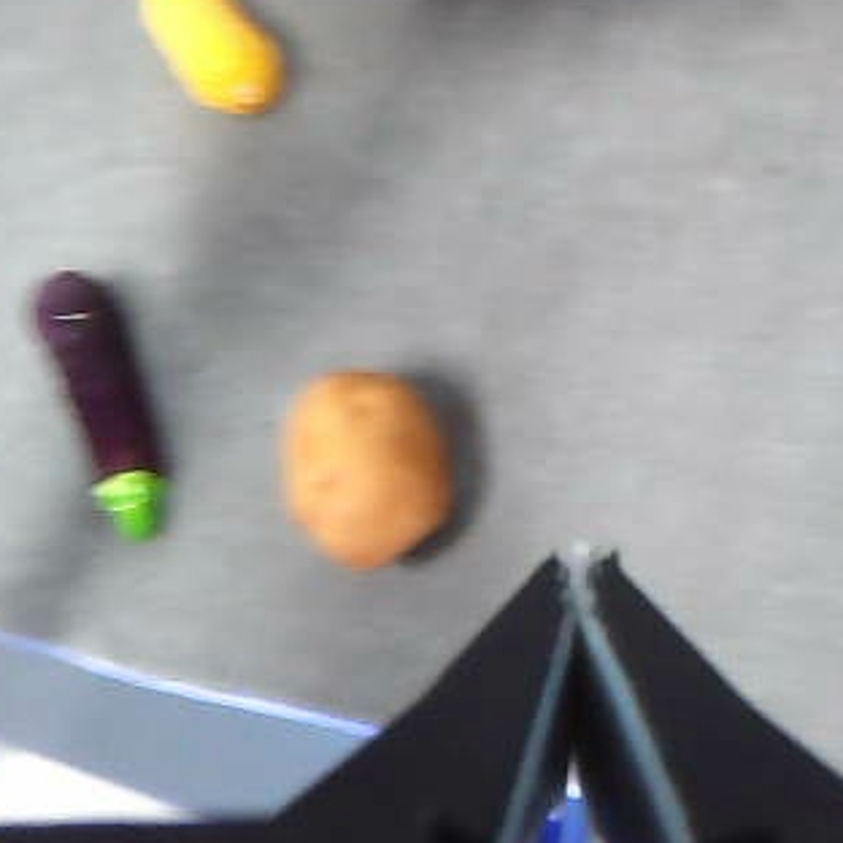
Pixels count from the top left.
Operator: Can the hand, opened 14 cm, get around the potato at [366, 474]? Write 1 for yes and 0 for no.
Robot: 1
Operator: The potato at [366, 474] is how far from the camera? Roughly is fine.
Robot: Around 0.48 m
